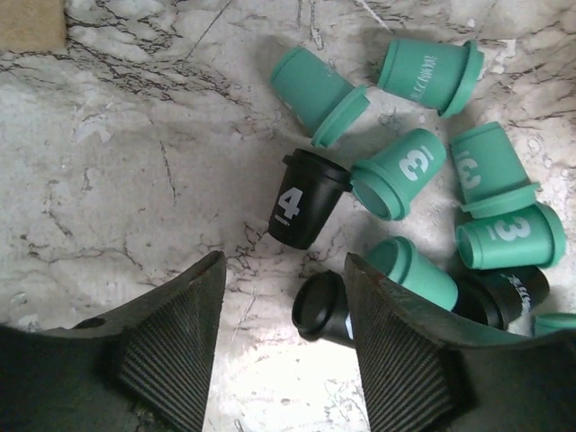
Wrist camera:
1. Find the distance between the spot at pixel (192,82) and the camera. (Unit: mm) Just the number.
182
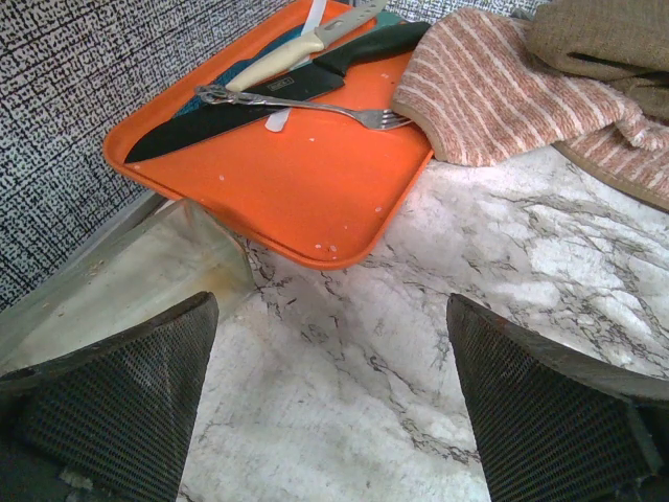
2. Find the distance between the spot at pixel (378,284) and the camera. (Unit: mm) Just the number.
252
